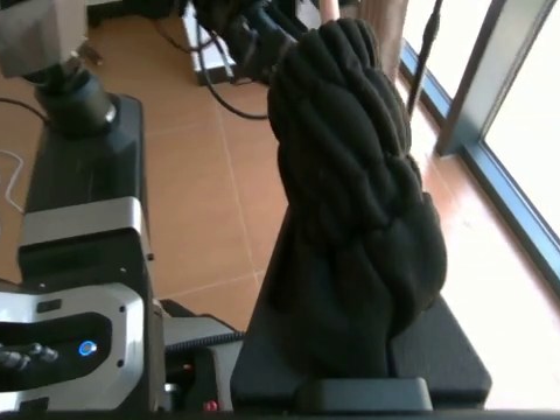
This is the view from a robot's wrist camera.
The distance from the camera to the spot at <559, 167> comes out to 1.29 meters.
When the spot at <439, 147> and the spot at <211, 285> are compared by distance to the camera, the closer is the spot at <211, 285>.
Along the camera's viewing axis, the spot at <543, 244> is 1.26 meters out.
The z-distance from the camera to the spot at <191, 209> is 1.51 meters.
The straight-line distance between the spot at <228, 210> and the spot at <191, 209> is 0.14 meters.
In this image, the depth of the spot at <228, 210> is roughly 1.50 meters.
